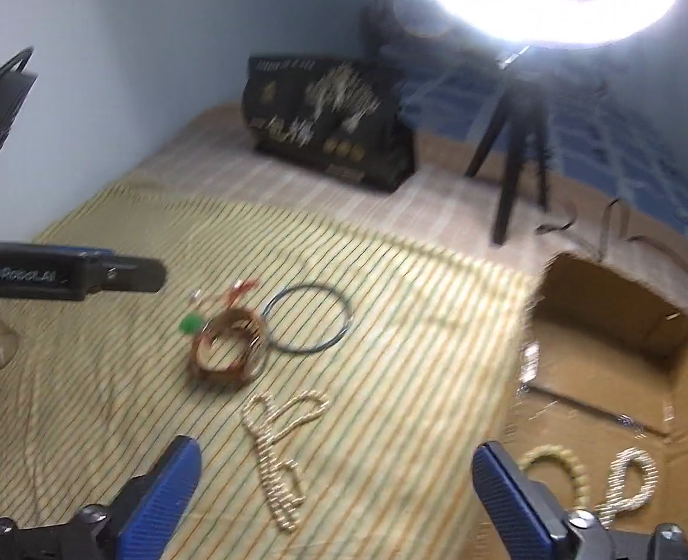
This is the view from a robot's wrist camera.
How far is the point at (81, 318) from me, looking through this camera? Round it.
30 cm
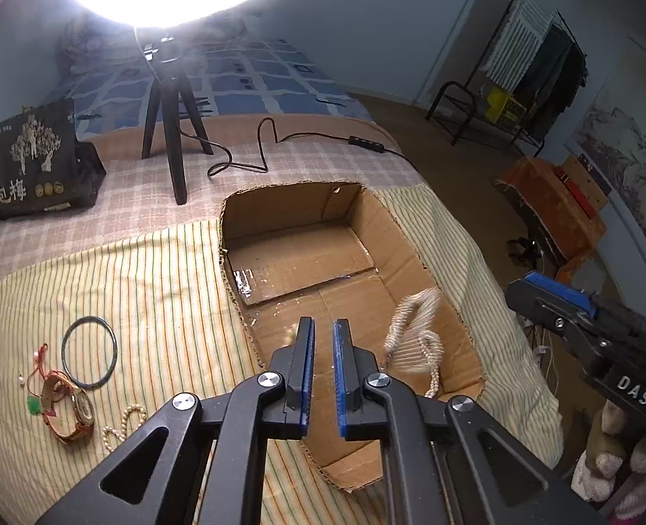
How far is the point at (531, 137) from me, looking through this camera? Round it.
181 cm
